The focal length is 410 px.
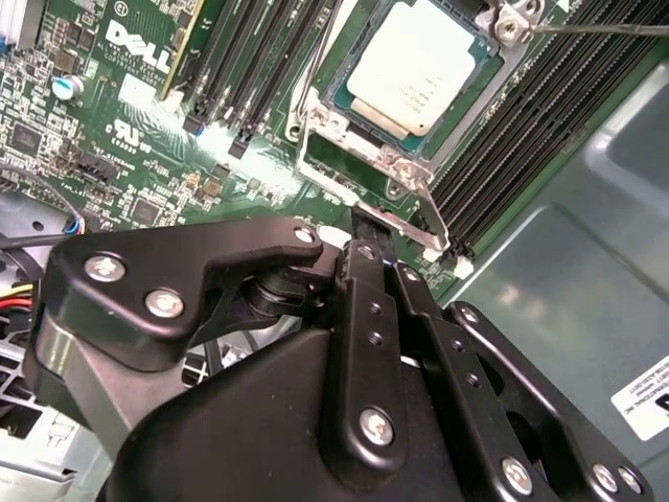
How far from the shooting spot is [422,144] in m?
0.189

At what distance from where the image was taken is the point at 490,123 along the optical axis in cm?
18.8

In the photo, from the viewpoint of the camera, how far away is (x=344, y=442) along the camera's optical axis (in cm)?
5.9

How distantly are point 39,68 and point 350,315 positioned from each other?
175 mm

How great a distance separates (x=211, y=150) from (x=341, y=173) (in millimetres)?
61

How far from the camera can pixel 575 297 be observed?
165 millimetres

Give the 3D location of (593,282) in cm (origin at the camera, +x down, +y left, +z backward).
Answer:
(1.3, -10.2, -16.1)

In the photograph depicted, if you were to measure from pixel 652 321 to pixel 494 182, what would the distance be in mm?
91

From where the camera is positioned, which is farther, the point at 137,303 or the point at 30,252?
the point at 30,252

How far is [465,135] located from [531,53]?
42 mm

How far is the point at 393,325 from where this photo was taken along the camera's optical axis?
0.304 ft

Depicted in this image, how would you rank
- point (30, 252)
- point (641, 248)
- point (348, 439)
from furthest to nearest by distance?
1. point (30, 252)
2. point (641, 248)
3. point (348, 439)

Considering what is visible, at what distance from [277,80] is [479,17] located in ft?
0.280

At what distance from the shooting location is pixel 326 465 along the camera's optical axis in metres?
0.061

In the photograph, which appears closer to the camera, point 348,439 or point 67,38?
point 348,439

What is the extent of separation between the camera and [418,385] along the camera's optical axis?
8.8 cm

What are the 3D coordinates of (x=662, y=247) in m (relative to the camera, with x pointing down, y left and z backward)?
(-0.001, -0.115, -0.143)

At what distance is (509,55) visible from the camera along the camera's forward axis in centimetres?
17.3

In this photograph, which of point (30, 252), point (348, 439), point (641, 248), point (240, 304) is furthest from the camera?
point (30, 252)

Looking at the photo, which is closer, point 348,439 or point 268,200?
point 348,439

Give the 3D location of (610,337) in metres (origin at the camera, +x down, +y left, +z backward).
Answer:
(0.031, -0.098, -0.145)

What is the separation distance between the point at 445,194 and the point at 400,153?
0.106 feet

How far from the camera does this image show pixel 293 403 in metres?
0.069
